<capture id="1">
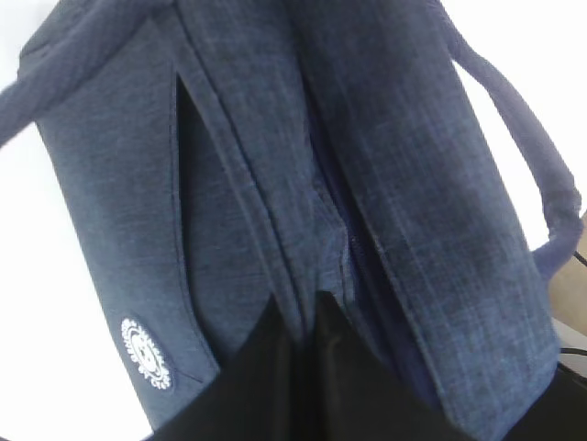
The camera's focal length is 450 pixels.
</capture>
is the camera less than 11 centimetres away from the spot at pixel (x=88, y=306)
no
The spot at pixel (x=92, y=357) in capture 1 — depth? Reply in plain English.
26.5 centimetres from the camera.
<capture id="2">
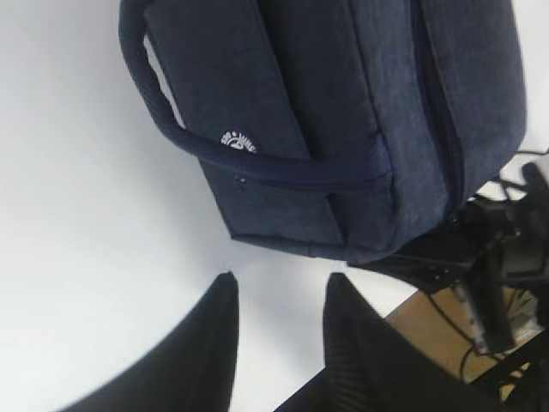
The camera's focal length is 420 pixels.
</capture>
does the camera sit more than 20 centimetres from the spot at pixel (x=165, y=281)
yes
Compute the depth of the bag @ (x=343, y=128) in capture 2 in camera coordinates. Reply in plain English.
The camera is 18.7 centimetres from the bag @ (x=343, y=128) in capture 2.
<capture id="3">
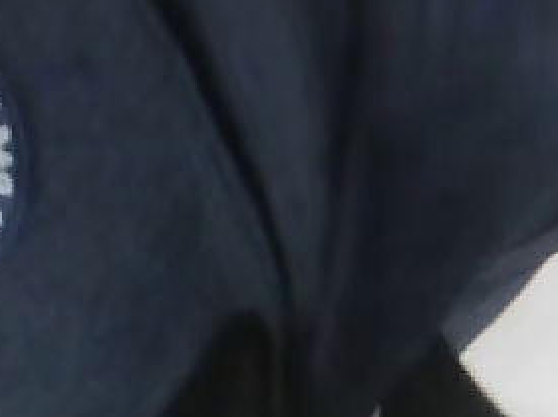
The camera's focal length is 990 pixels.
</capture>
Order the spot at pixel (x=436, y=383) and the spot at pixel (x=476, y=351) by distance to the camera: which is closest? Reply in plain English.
The spot at pixel (x=436, y=383) is closer to the camera.
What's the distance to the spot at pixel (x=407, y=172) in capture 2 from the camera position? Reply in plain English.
18.4 centimetres from the camera.
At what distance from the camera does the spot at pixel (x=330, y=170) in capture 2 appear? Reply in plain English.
That's 18.8 centimetres.
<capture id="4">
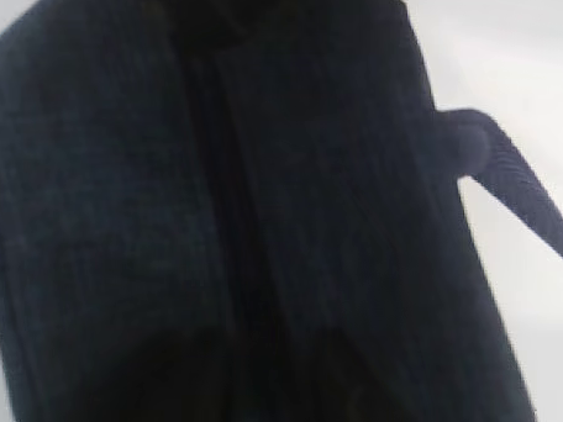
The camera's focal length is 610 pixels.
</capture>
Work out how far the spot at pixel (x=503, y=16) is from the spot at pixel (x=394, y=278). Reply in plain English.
That's roughly 27.2 centimetres.
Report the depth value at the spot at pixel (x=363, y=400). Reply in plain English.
I'd estimate 8.8 centimetres.
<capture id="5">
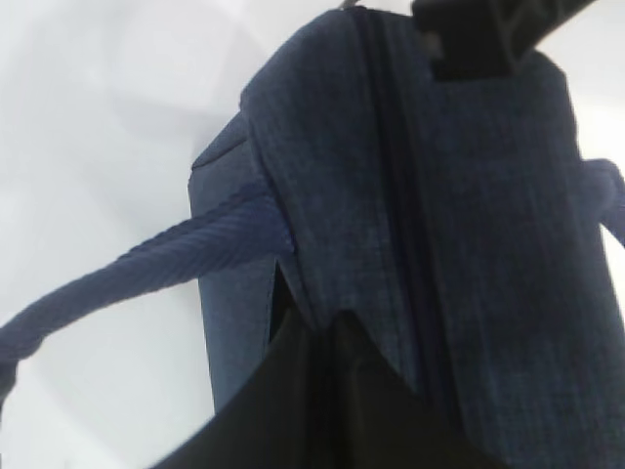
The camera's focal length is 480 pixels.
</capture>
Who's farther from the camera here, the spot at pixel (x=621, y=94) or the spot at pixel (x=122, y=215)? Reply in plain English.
Farther: the spot at pixel (x=621, y=94)
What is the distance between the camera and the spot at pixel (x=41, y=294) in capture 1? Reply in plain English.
26.1 centimetres from the camera.
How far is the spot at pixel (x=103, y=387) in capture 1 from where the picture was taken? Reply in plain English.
The spot at pixel (x=103, y=387) in capture 1 sits about 26.6 centimetres away.
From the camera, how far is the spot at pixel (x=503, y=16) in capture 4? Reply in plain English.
Around 33.7 centimetres.
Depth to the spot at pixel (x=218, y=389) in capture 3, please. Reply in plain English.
The depth is 9.8 centimetres.
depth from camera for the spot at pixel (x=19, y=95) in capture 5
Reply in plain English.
Estimated at 26.8 centimetres.
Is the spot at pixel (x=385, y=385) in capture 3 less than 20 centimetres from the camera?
yes
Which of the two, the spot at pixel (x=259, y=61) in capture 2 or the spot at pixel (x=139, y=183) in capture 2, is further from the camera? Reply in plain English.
The spot at pixel (x=139, y=183) in capture 2 is deeper.
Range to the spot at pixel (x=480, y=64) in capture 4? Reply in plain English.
That's 32.9 centimetres.
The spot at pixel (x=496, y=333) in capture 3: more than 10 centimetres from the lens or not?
yes
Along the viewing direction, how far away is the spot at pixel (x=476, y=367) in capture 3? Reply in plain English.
I'd estimate 27.3 centimetres.
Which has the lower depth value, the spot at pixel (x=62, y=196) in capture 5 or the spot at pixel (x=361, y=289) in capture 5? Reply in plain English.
Going with the spot at pixel (x=361, y=289) in capture 5.
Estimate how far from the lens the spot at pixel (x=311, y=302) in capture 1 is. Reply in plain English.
9.9 centimetres, roughly.
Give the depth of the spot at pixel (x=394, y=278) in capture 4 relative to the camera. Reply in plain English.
Its depth is about 11.3 centimetres.
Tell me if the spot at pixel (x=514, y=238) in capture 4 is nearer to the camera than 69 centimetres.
yes
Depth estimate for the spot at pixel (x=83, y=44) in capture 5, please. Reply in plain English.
27.6 centimetres or so.
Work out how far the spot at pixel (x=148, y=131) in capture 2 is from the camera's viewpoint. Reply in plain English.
Depth: 30.4 centimetres.
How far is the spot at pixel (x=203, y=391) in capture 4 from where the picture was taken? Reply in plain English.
Approximately 9.0 centimetres.
